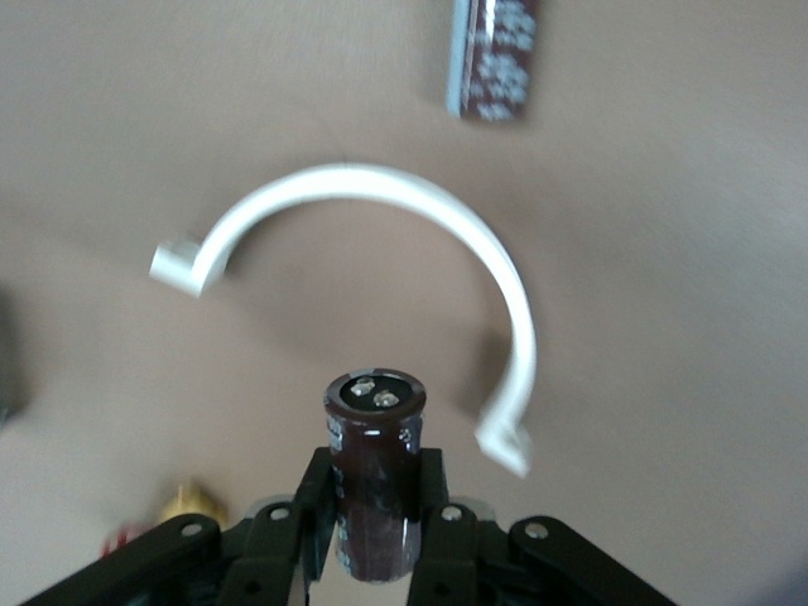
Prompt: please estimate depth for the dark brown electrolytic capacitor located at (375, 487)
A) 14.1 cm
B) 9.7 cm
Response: A

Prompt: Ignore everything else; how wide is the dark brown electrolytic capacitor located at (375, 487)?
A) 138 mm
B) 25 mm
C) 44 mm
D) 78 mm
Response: B

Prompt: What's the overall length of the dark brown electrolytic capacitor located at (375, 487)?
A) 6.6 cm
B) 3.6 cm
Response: A

